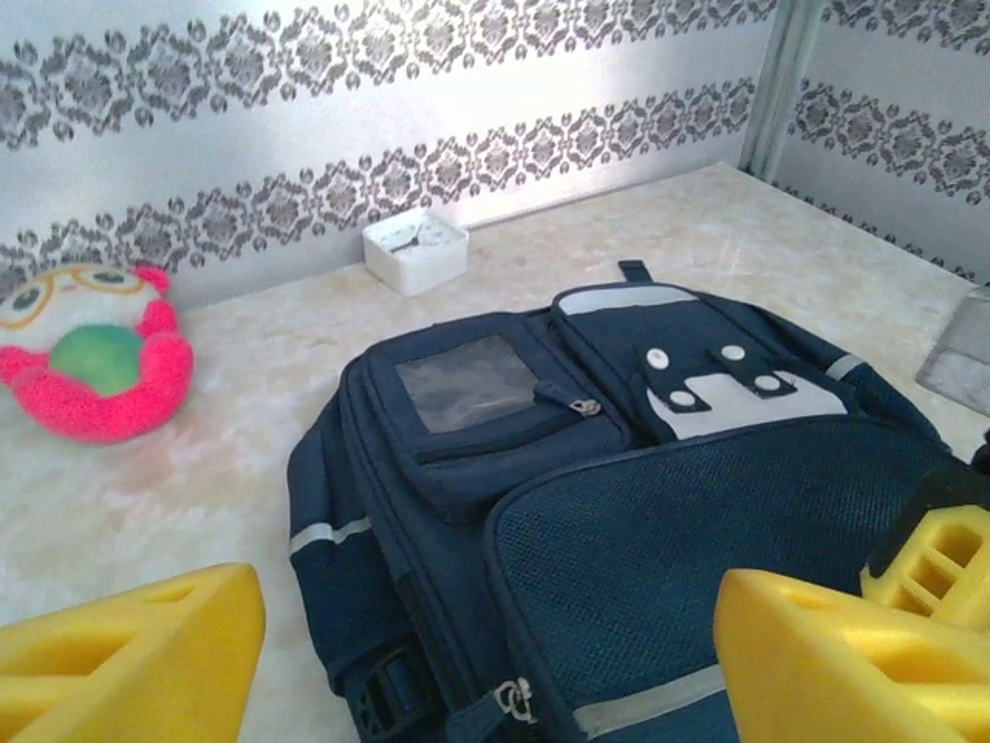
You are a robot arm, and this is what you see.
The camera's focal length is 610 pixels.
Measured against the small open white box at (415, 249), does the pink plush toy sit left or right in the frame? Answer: left
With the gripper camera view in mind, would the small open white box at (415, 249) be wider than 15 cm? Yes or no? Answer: No
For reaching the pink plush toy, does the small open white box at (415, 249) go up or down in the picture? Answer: down
